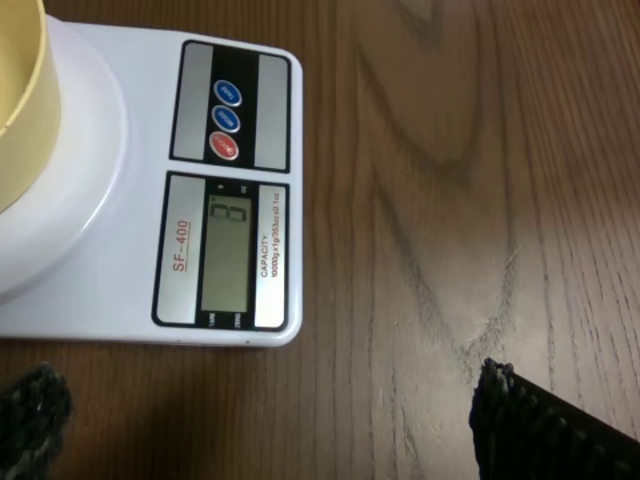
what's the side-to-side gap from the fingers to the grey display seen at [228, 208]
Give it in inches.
Estimate: 0.8 in to the left.
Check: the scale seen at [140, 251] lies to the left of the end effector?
yes
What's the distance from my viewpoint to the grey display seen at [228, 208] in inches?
Its depth is about 7.6 in.
